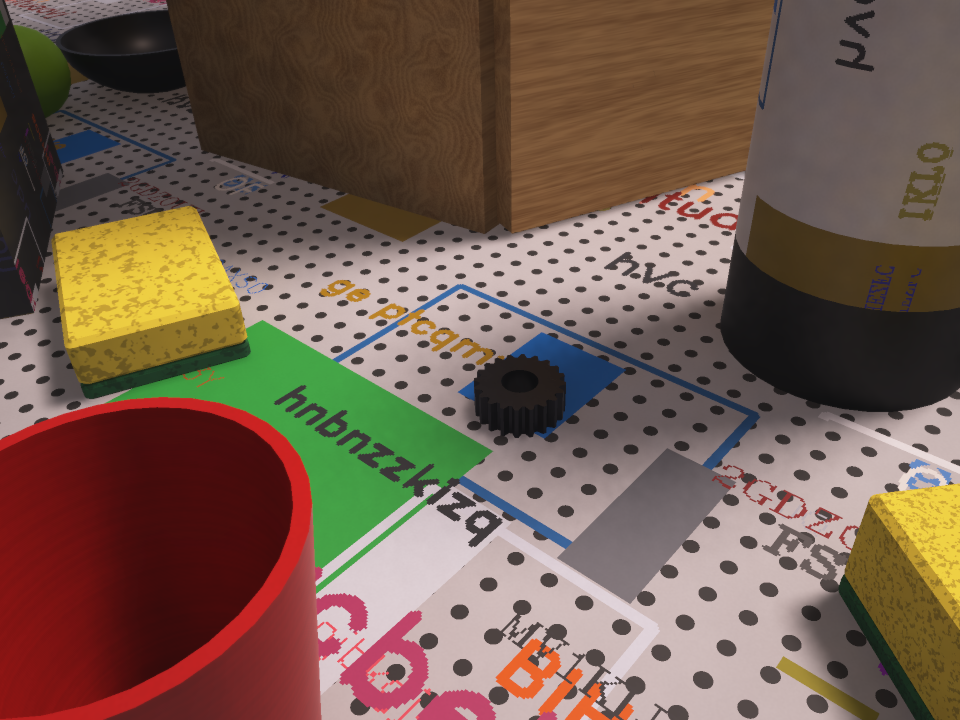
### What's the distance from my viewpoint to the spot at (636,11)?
354 mm

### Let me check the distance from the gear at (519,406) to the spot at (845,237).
111 mm

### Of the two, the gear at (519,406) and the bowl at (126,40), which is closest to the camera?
The gear

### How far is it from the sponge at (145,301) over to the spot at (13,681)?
175 mm

